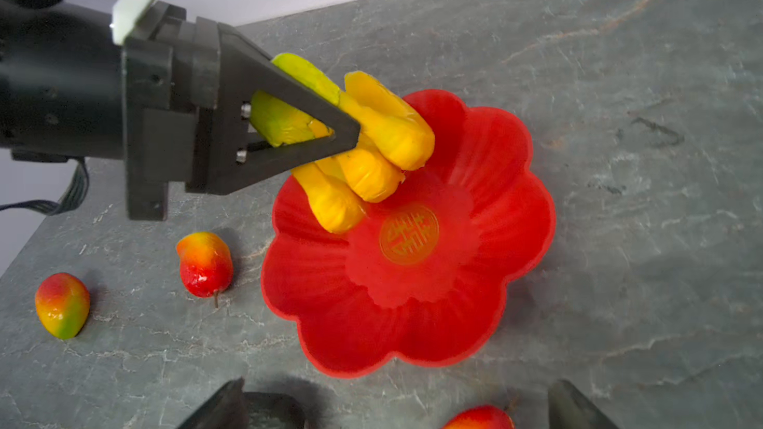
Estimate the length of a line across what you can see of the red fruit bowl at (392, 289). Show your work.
Physical size ~ 21.5 cm
Edges: (298, 323), (529, 162)
Size in pixels = sqrt((529 - 298)**2 + (323 - 162)**2) = 282 px
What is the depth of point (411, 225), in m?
0.339
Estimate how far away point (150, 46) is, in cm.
11.4
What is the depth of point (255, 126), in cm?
18.3
